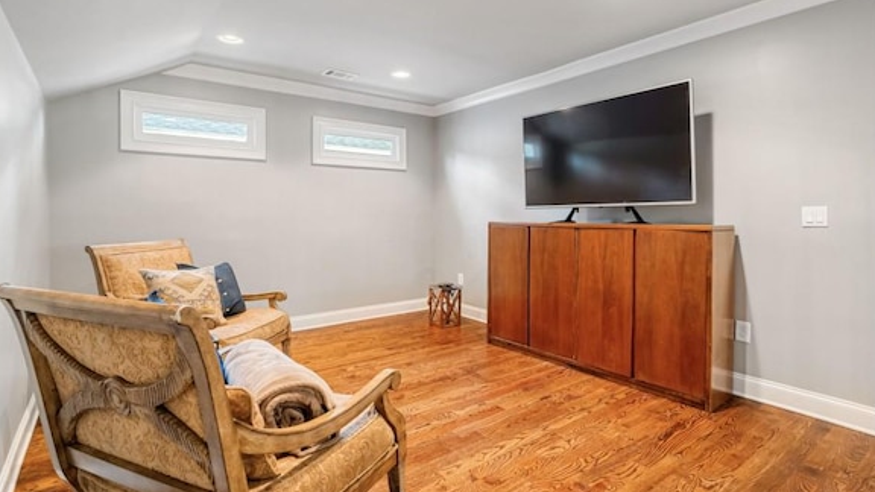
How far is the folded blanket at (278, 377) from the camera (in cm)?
132.6
